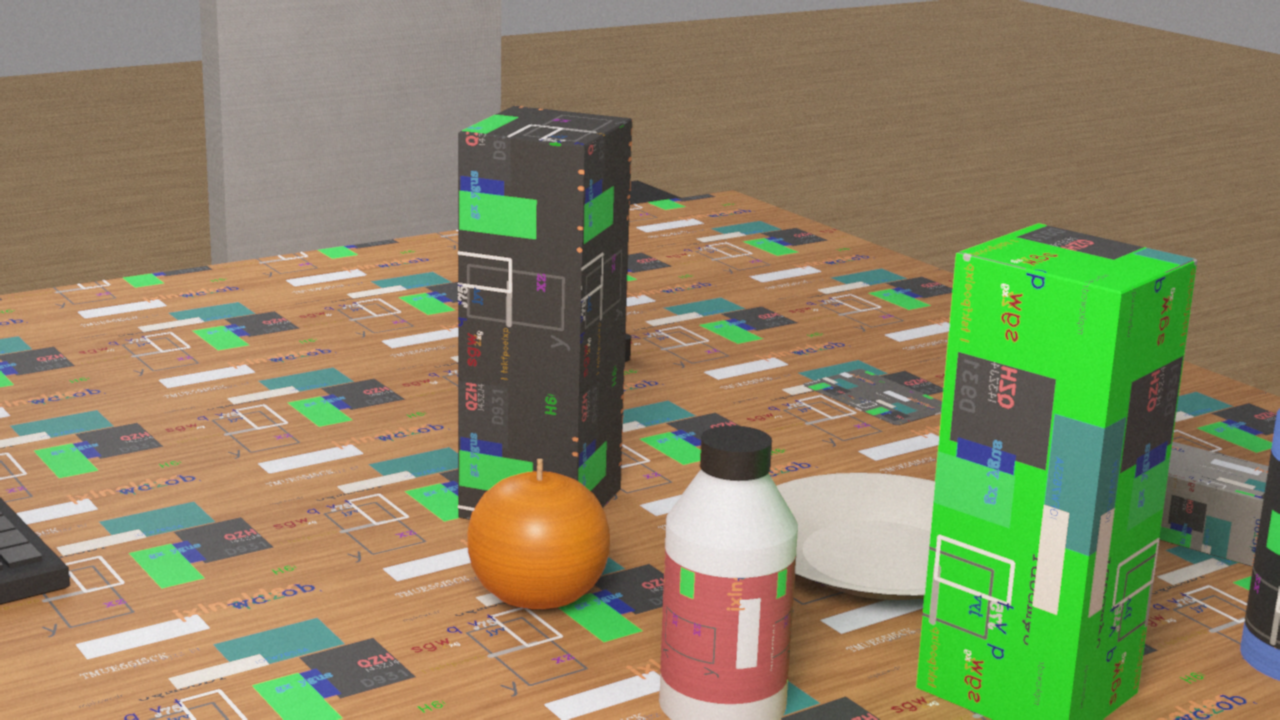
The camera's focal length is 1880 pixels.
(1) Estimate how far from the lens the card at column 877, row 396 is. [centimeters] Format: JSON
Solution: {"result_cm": 119.8}
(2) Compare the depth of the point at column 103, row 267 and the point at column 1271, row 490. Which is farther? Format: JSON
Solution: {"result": "point at column 103, row 267"}
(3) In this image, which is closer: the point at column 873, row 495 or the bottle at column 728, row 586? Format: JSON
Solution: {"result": "bottle at column 728, row 586"}
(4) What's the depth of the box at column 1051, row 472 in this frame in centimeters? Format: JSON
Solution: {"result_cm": 77.3}
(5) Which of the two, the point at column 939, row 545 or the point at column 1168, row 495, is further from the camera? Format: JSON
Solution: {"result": "point at column 1168, row 495"}
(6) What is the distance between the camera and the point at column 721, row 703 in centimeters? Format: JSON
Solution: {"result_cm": 80.0}
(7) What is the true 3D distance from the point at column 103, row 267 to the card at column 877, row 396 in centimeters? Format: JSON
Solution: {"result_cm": 263.4}
